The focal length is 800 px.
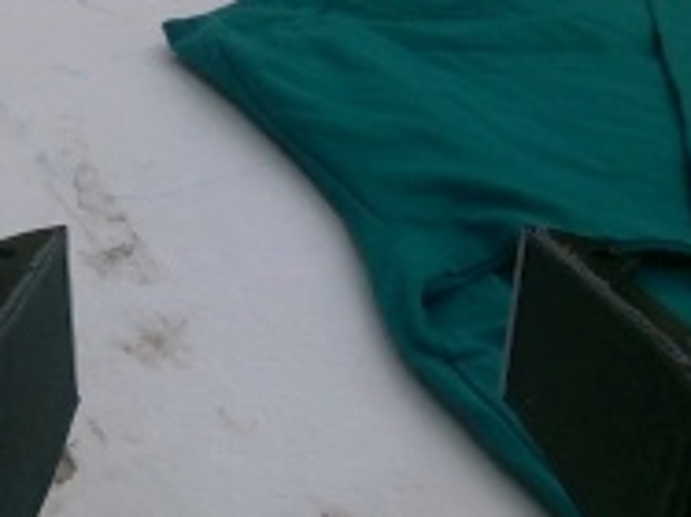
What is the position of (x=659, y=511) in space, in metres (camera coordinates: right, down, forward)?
(0.030, 0.024, 0.081)

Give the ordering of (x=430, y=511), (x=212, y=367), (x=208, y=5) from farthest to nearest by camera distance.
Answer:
(x=208, y=5) > (x=212, y=367) > (x=430, y=511)

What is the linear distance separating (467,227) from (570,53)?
154 mm

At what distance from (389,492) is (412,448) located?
0.014 m

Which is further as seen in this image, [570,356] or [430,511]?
[430,511]

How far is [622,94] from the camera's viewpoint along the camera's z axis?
333mm

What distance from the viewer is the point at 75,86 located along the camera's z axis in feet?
0.987

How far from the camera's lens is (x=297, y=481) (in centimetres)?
17.9

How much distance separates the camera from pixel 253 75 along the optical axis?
291mm

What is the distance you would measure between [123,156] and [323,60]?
8.6 centimetres

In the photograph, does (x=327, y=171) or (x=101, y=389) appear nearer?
(x=101, y=389)

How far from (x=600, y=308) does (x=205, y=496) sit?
0.108 m

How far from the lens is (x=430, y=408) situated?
201 mm

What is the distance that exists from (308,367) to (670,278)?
11.1cm

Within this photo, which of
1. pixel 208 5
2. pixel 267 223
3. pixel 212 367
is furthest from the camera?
pixel 208 5

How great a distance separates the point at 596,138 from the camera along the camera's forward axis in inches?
11.87

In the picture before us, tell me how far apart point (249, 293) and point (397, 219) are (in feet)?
0.161

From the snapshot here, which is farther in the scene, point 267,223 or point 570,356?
point 267,223

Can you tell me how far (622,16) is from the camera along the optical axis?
1.292 ft

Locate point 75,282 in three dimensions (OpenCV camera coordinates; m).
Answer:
(-0.076, 0.007, 0.217)

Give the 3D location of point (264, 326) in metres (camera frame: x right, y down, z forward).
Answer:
(-0.022, 0.018, 0.214)

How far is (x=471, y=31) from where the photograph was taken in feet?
1.183

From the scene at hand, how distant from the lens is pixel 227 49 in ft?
0.990
